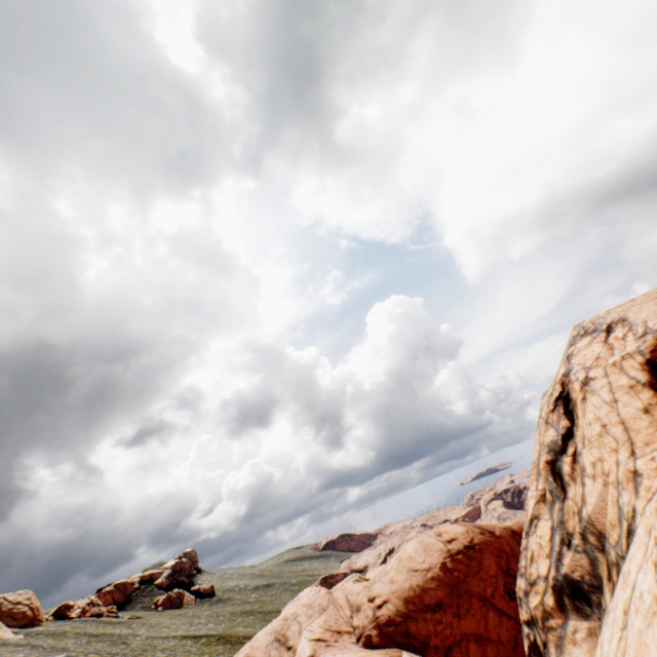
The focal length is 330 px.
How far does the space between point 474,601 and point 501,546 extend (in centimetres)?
325

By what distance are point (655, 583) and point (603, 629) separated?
3.35 meters

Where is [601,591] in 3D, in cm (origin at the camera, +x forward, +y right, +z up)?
(952, 789, -763)

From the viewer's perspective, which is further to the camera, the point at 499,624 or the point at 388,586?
the point at 388,586

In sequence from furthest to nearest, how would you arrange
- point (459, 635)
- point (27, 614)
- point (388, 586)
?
point (27, 614), point (388, 586), point (459, 635)

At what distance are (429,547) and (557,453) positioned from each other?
10.8 metres

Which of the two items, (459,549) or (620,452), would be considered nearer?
(620,452)

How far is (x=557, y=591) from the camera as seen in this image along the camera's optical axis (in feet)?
34.5

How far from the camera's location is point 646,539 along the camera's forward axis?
745cm

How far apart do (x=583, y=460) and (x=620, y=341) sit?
3987 mm

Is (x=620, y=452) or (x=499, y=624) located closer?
(x=620, y=452)

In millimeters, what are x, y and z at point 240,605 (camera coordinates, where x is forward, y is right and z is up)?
(74125, -19805, -62427)

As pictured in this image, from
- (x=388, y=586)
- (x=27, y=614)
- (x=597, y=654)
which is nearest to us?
(x=597, y=654)

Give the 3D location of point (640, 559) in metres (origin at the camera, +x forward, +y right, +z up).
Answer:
(7.52, 7.14, -5.30)

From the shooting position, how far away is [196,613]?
69.7 meters

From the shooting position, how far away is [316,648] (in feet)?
49.1

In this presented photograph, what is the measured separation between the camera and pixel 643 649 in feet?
21.8

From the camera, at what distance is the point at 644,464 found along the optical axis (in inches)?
327

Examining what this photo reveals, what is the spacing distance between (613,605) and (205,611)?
89338 mm

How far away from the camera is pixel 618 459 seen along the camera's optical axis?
30.0 ft

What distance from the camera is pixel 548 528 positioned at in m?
11.8

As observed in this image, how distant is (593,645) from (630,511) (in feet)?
14.5

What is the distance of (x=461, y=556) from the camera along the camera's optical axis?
56.7 feet
